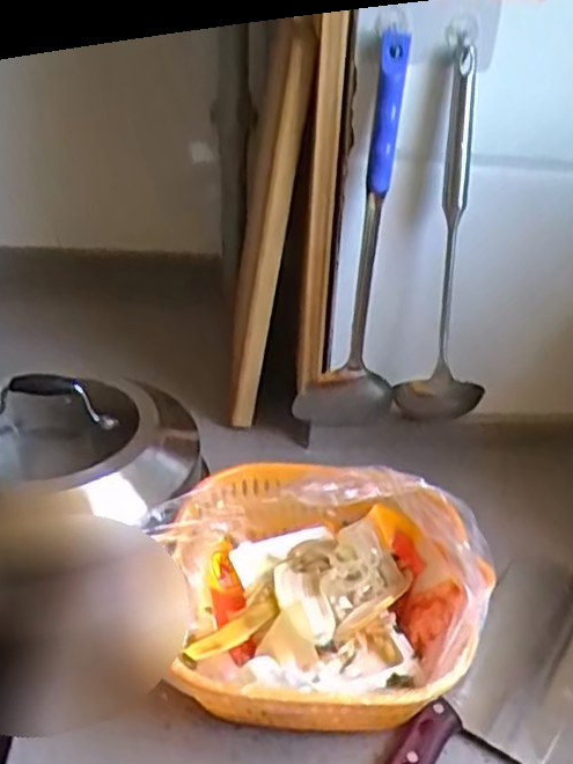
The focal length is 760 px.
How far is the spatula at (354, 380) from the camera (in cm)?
70.8
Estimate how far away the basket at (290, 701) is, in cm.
57.4
